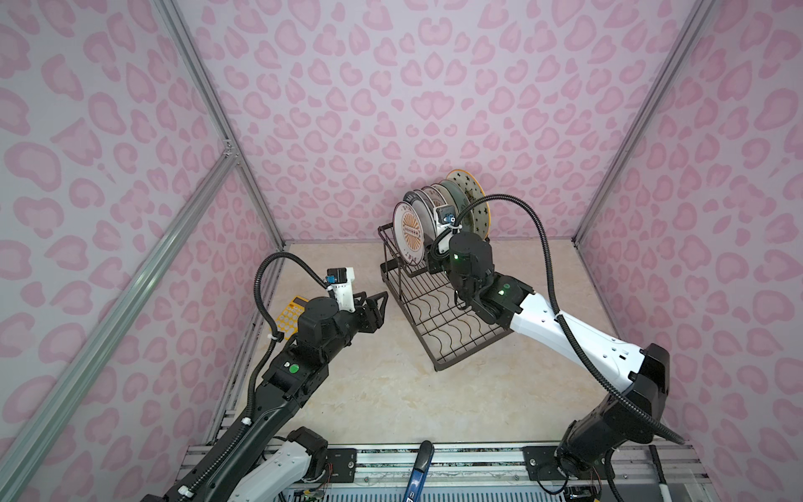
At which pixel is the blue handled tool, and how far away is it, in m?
(426, 451), 0.718 m
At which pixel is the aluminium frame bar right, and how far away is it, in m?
(694, 24), 0.719 m
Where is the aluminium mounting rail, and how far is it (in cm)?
(457, 471), 74.3 cm
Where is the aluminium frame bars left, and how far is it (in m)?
(99, 342), 0.532 m
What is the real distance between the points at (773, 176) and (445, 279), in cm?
78.3
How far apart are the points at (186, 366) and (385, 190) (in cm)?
76.3
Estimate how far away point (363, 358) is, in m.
0.928
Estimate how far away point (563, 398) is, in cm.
85.0
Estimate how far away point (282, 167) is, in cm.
101.8
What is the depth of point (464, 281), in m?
0.551
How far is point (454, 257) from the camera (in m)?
0.527
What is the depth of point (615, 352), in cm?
44.8
